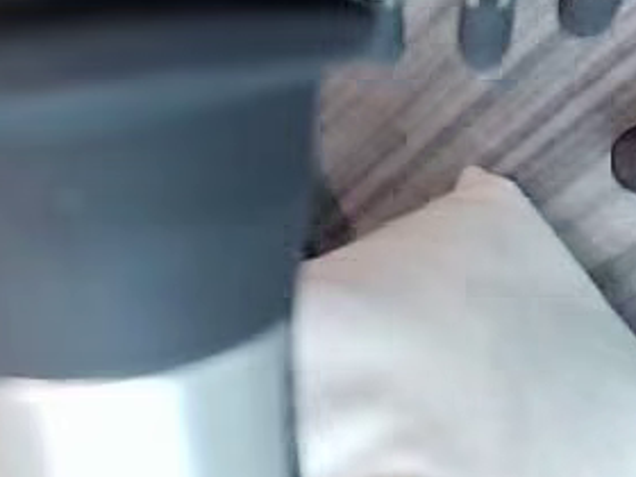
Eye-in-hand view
1. how far is pixel (x=484, y=121) from pixel (x=296, y=155) in real life
I need it in cm. Just the number.
61
2. Estimate the camera's range to pixel (x=555, y=48). I need it in cm. Just the number.
60
3. Let me know the depth of pixel (x=500, y=255). I need it in cm. Just the number.
55
4. Would pixel (x=541, y=26) be farther from the viewpoint than pixel (x=269, y=471)? Return a boolean.
true
5. Depth-wise, pixel (x=484, y=121) or pixel (x=101, y=428): which comes first?
pixel (x=101, y=428)
